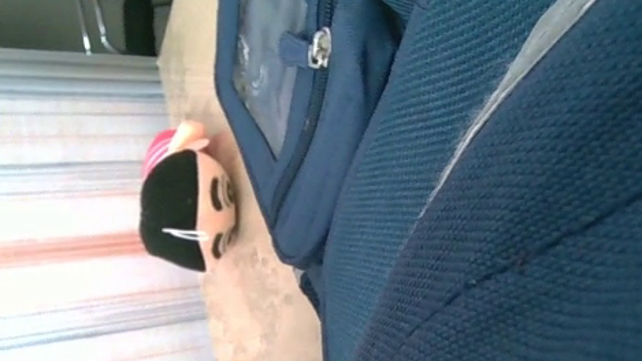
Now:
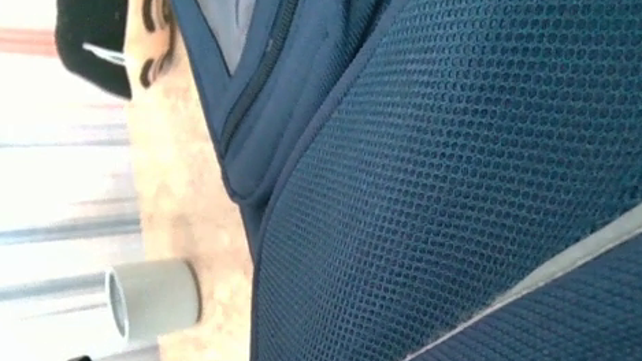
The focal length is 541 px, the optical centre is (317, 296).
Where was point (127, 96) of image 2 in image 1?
[202, 268]
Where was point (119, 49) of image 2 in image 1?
[193, 228]
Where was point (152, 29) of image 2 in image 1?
[220, 208]
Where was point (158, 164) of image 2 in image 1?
[232, 327]
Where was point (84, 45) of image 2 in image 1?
[163, 229]
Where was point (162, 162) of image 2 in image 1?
[236, 324]
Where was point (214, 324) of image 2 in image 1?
out of view
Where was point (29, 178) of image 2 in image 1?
[118, 360]
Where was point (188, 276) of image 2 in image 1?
out of view
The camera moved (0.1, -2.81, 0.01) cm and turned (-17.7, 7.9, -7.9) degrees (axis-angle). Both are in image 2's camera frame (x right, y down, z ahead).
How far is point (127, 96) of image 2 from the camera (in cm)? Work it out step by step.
In image 1: (202, 268)
Lens distortion: small
With the camera's turn undone = (202, 268) rotated by (17.7, -7.9, 7.9) degrees = (127, 64)
Parallax in y = 64 - 96 = -32 px
Pixels from centre = 64 - 296 = -232 px
Depth = (focal length * move down - pixels from centre * move ahead) / parallax = (541 * (-2.81) - (-232) * 0.01) / (-32) = (-1520.21 - (-2.32)) / (-32) = -1517.89 / (-32) = 47.4 cm
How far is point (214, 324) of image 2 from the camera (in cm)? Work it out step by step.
In image 1: out of view, so can't triangulate
Depth: about 51.2 cm
